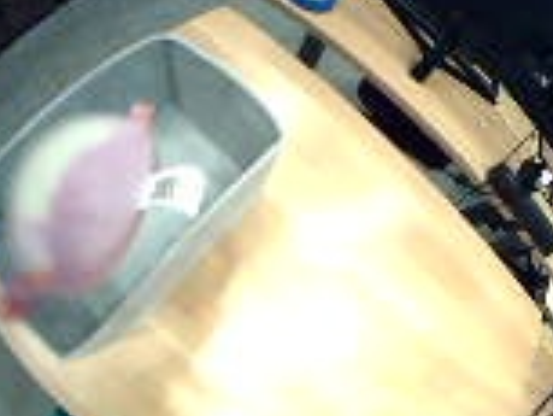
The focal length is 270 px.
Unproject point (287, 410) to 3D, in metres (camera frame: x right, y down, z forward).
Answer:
(0.006, 0.313, 0.363)

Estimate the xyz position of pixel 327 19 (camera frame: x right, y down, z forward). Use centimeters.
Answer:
(10.2, -43.8, 54.6)

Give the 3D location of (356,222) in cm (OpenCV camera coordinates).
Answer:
(14.4, 2.7, 48.1)

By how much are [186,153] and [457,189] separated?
5.413 ft

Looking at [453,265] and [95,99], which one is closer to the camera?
[95,99]

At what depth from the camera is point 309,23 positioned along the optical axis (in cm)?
54.0

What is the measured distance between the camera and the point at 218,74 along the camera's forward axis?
33.2 cm

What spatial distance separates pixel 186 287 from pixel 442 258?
495 mm

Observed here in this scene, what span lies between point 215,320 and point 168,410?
0.159m

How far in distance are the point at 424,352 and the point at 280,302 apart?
0.303 m

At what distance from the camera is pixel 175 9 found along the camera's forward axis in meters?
1.531

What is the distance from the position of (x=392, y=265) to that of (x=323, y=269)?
5.48 inches

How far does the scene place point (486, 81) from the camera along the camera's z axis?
1.981ft

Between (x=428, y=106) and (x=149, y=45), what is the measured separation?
55.7 centimetres

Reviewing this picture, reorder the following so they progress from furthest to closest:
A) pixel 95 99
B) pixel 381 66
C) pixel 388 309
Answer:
pixel 381 66 > pixel 388 309 > pixel 95 99

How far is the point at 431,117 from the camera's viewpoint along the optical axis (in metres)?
0.525

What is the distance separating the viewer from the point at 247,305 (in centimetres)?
40.3

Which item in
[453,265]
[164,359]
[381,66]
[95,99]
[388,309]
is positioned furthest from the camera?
[381,66]

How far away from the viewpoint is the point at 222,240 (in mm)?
424

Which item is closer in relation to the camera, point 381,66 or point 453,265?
point 453,265

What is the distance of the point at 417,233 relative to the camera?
0.503m

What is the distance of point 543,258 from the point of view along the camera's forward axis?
1.618ft

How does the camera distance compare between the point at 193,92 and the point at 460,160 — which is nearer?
the point at 193,92
